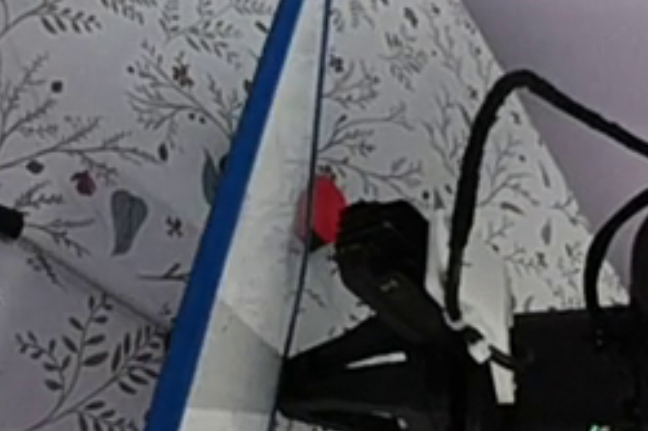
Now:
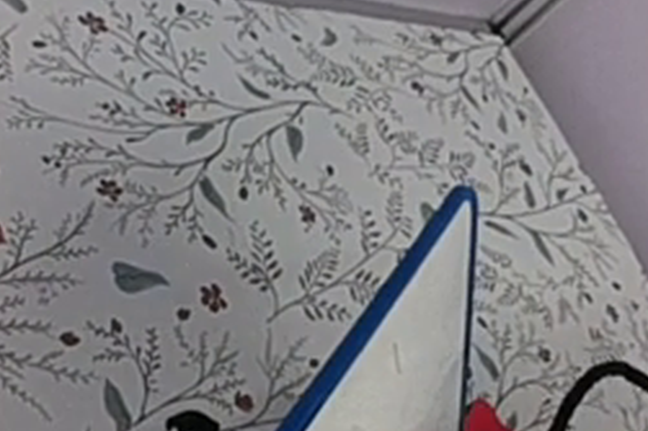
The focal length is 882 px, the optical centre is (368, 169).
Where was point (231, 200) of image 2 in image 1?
out of view
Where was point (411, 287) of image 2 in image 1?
moved
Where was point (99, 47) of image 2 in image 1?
out of view
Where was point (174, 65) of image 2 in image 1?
out of view
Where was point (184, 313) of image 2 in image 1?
out of view
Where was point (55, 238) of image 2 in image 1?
out of view
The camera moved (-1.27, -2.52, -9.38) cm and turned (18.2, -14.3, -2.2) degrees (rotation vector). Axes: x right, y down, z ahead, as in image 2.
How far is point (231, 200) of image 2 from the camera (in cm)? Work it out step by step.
Same point in image 1: out of view, so can't triangulate
Estimated depth ≈ 52.0 cm
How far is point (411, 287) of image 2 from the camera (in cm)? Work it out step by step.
Same point in image 1: it moved, so can't triangulate
Estimated depth ≈ 29.6 cm
